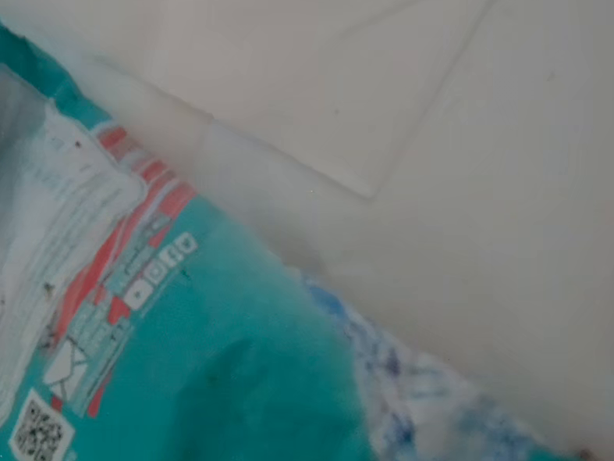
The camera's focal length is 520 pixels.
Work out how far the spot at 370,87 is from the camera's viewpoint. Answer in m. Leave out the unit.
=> 0.112
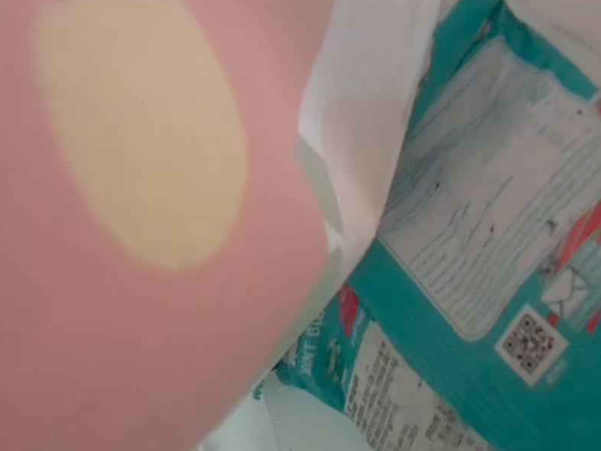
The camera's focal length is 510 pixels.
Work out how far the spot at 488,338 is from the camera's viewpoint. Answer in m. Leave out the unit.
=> 0.105
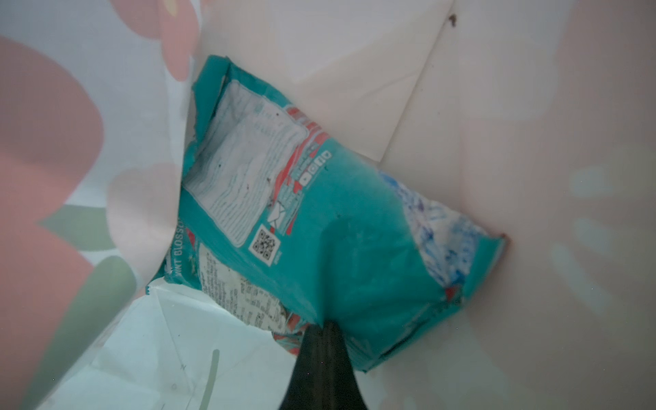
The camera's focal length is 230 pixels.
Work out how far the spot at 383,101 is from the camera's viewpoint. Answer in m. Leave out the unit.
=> 0.107
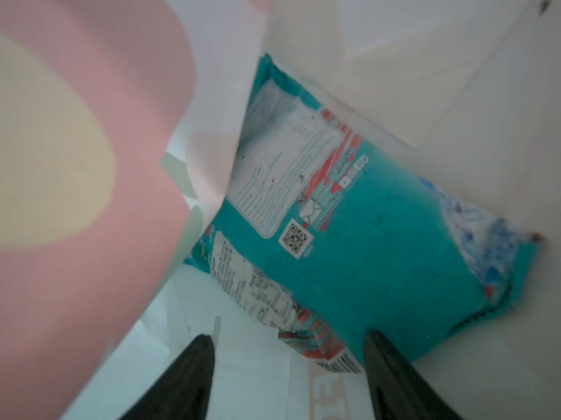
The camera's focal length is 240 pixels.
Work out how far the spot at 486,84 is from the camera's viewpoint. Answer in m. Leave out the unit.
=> 0.092
